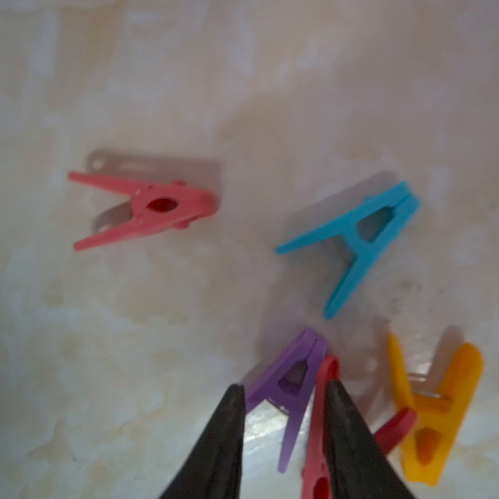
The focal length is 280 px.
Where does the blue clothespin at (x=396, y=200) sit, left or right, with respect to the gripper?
right

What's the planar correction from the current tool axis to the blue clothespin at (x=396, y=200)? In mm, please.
right 37 millimetres and up 57 millimetres

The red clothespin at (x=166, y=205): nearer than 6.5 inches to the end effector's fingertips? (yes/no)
yes

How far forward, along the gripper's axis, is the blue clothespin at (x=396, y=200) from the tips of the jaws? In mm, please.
29 millimetres

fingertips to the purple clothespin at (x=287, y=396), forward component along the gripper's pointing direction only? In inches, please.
0.3 inches

